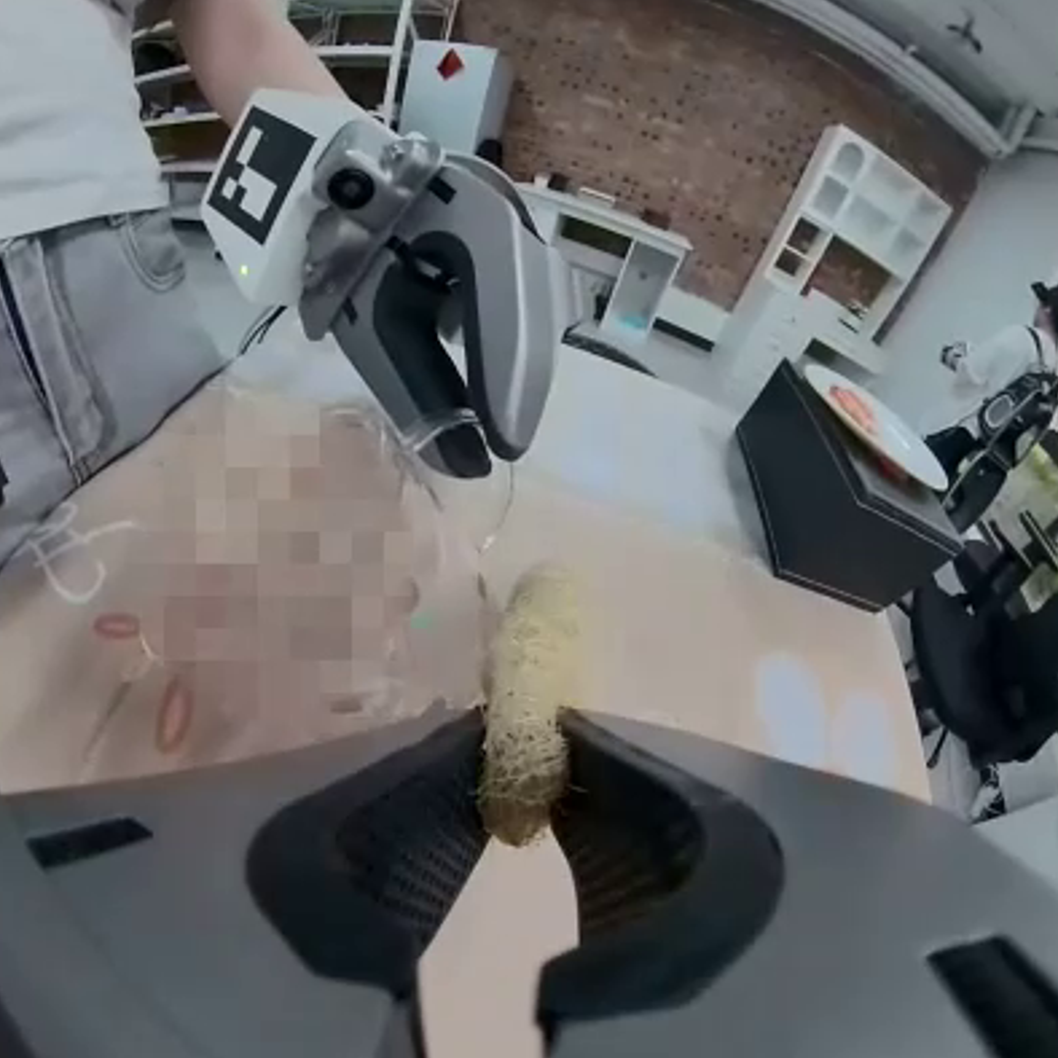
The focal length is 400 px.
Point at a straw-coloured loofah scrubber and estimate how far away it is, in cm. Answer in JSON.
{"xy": [535, 651], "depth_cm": 11.8}
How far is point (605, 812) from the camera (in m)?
0.07
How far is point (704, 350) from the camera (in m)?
2.97
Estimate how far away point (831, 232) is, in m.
1.97
